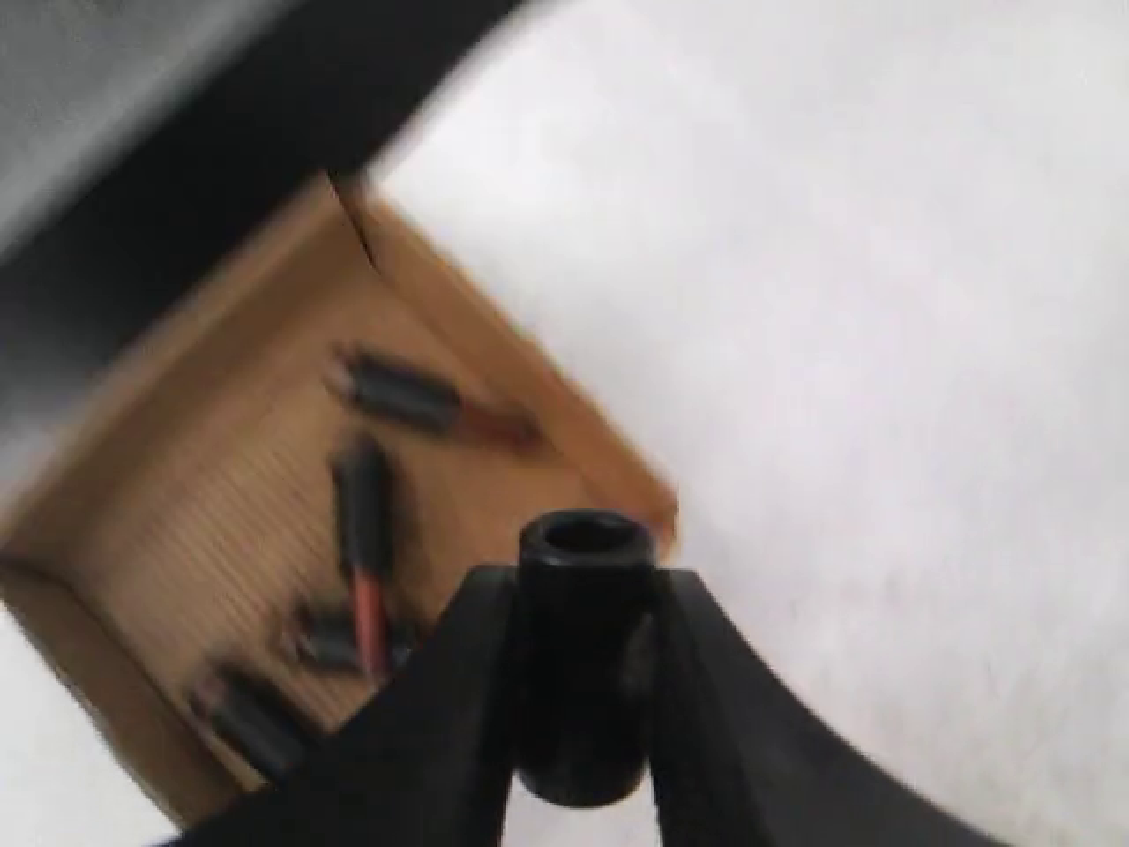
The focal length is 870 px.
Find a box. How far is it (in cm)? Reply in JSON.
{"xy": [166, 539], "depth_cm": 29.5}
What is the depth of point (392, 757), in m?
0.07
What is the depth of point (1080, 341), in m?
0.33
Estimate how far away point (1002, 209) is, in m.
0.33
